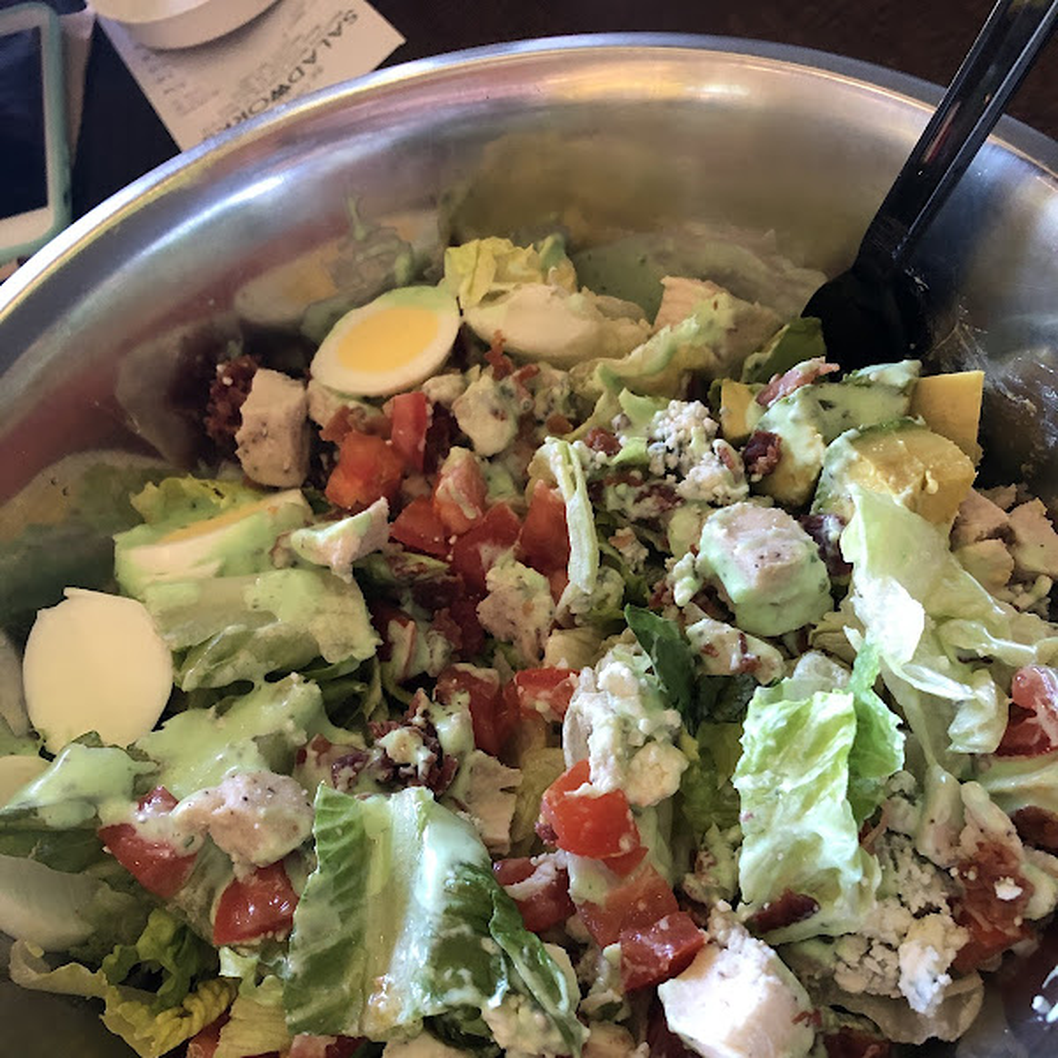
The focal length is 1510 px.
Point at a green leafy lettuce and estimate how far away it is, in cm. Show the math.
Pixel: (411, 928)
Opposite edges: (316, 850), (577, 1044)
Apparent size = √((577 - 316)² + (1044 - 850)²) = 325 px
Real size ≈ 7.6 cm
Distance from the camera = focal length · real size / apparent size = 1510 · 7.6 / 325 = 35.3 cm
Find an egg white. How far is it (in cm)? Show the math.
Pixel: (388, 342)
Opposite edges: (316, 379), (457, 307)
Apparent size = √((457 - 316)² + (379 - 307)²) = 158 px
Real size ≈ 4.7 cm
Distance from the camera = focal length · real size / apparent size = 1510 · 4.7 / 158 = 44.9 cm
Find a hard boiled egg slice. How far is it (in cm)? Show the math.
Pixel: (96, 670)
Opposite edges: (83, 734), (110, 595)
Apparent size = √((110 - 83)² + (734 - 595)²) = 142 px
Real size ≈ 3.8 cm
Distance from the camera = focal length · real size / apparent size = 1510 · 3.8 / 142 = 40.4 cm
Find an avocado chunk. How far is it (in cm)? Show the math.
Pixel: (896, 469)
Opposite edges: (824, 468), (976, 473)
Apparent size = √((976 - 824)² + (473 - 468)²) = 152 px
Real size ≈ 3.9 cm
Distance from the camera = focal length · real size / apparent size = 1510 · 3.9 / 152 = 38.7 cm
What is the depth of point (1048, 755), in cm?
35.6
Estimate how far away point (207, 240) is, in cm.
42.5
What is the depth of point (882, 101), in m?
0.416
